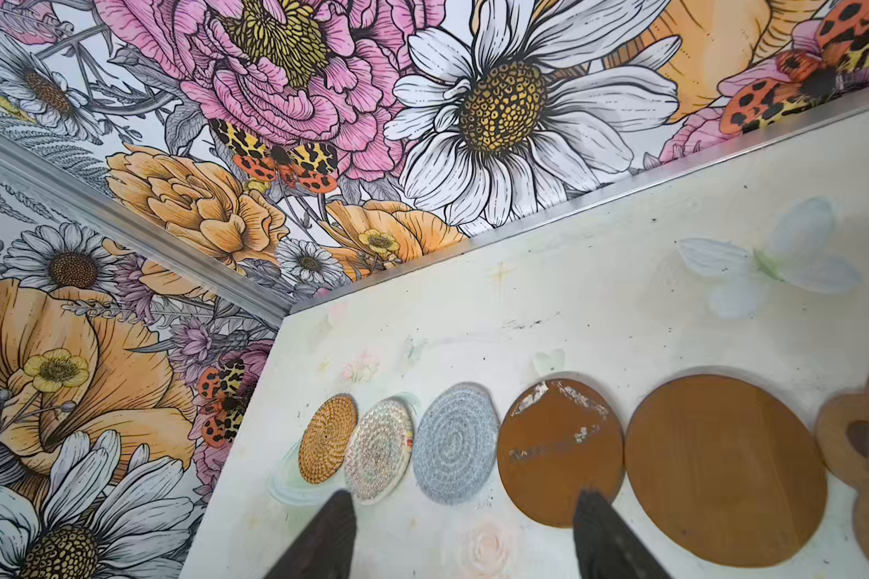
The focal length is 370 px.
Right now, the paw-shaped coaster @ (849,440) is 10.1 in from the gripper tips.
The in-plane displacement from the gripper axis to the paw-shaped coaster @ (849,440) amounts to 8.9 in right and 3.0 in down.
